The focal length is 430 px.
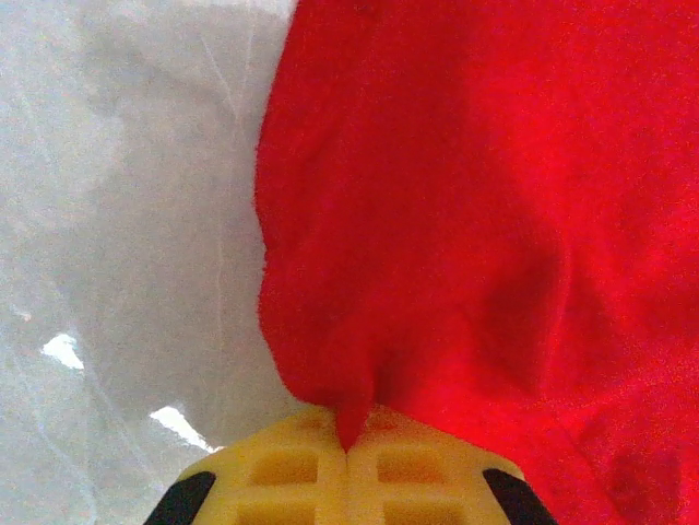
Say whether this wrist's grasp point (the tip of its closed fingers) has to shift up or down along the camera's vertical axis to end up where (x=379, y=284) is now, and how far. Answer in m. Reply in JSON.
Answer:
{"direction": "up", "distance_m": 0.031}

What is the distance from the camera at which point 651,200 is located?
94mm

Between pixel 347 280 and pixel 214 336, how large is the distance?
2.7 cm

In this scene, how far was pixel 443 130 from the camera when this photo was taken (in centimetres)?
7.6

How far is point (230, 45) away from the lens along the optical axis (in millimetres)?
64

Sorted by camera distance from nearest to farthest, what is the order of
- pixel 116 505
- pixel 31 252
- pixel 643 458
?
pixel 31 252 → pixel 116 505 → pixel 643 458

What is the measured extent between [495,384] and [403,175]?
0.052 m

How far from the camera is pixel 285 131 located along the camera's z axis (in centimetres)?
7.2

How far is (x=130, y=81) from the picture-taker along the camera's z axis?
0.062 m

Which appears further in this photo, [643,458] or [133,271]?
[643,458]

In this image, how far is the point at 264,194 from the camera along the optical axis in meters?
0.073

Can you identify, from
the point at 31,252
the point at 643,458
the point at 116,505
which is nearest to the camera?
the point at 31,252

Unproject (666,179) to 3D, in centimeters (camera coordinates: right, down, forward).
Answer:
(7.1, -1.8, 9.2)

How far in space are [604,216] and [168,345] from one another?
0.308ft

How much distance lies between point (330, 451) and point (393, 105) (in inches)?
2.31

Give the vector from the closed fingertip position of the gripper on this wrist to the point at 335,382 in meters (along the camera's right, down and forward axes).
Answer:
(-0.002, -0.013, -0.011)

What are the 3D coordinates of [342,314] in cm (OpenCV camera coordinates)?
(0.0, 1.0, 8.1)

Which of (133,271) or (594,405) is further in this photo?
(594,405)

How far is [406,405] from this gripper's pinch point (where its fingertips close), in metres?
0.014

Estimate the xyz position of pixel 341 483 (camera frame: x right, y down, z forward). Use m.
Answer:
(0.000, 0.031, 0.060)

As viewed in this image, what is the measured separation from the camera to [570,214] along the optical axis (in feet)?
0.295

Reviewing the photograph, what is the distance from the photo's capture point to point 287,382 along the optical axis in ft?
0.277

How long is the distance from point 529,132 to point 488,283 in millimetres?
30

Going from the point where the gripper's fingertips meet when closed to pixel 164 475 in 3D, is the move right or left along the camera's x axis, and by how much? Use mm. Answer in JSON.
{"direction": "left", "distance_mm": 38}

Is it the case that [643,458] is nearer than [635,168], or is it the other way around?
[635,168]

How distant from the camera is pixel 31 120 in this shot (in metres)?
0.060

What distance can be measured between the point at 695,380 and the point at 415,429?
8.9cm
